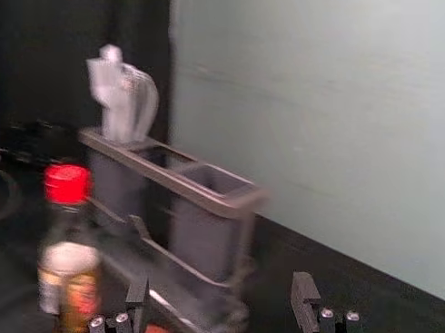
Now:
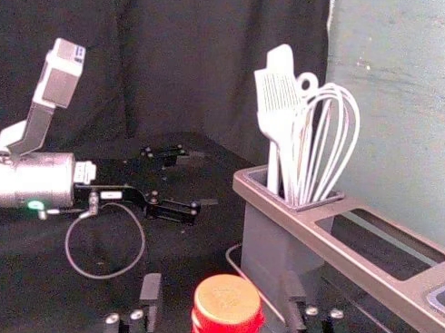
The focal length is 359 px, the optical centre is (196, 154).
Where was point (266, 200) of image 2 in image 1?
[102, 143]
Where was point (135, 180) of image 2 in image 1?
[10, 147]
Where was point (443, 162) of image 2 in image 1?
[254, 140]
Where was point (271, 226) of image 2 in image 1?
[107, 161]
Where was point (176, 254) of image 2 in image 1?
[45, 209]
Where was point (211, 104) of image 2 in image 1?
[76, 99]
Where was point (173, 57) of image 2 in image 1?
[37, 55]
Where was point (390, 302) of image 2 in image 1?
[160, 179]
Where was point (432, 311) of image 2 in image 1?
[176, 177]
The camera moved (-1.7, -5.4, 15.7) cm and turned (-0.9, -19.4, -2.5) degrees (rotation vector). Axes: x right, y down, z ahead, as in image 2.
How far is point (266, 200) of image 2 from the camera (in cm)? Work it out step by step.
Same point in image 1: (102, 143)
Lens distortion: small
Without the rotation = (102, 143) rotated by (0.9, 19.4, 2.5) degrees = (226, 136)
Parallax in y = 136 - 200 = -64 px
Pixels from centre = 136 - 154 = -18 px
Depth = (focal length * move down - pixels from centre * move ahead) / parallax = (359 * (-5.4) - (-18) * 15.7) / (-64) = (-1938.6 - (-282.6)) / (-64) = -1656 / (-64) = 25.9 cm
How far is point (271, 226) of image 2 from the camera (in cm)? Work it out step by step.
Same point in image 1: (107, 161)
Lens distortion: small
Without the rotation = (107, 161) rotated by (0.9, 19.4, 2.5) degrees = (230, 154)
Parallax in y = 154 - 226 = -72 px
Pixels from centre = 154 - 154 = 0 px
Depth = (focal length * move down - pixels from centre * move ahead) / parallax = (359 * (-5.4) - 0 * 15.7) / (-72) = (-1938.6 - 0) / (-72) = -1938.6 / (-72) = 26.9 cm
